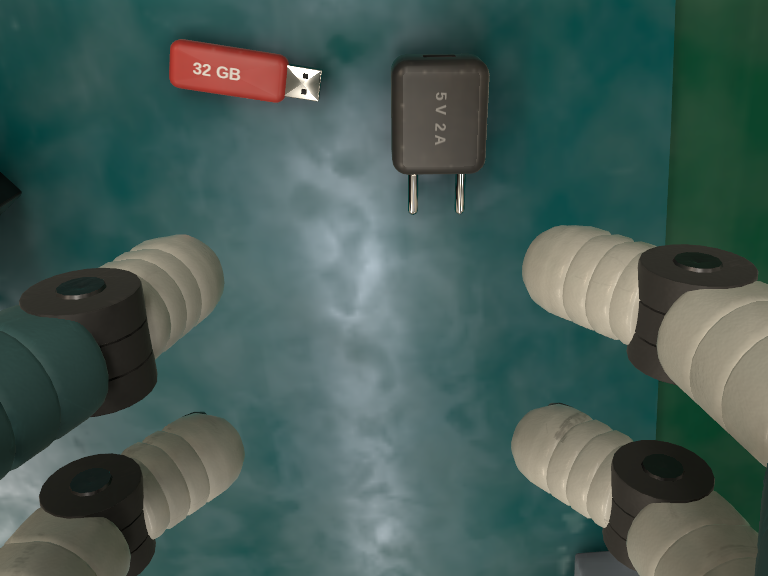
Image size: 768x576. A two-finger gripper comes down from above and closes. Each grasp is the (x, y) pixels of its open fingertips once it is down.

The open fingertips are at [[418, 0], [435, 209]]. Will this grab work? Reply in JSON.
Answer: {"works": true}

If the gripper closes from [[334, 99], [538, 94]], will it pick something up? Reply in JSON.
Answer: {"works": true}

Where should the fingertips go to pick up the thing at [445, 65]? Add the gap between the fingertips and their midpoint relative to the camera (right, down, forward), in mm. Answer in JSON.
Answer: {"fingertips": [[362, 111], [509, 109]], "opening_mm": 58, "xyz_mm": [21, -70, 288]}

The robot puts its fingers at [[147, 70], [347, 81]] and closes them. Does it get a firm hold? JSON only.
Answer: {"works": true}

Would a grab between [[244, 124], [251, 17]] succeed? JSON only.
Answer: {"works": true}

